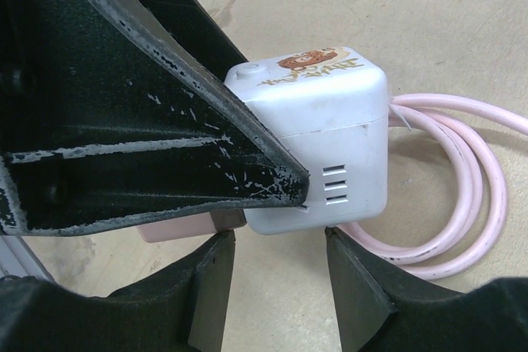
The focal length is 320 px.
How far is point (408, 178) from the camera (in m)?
0.192
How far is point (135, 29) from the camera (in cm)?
7.0
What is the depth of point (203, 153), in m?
0.093
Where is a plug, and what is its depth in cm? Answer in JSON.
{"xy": [312, 92], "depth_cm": 9.6}
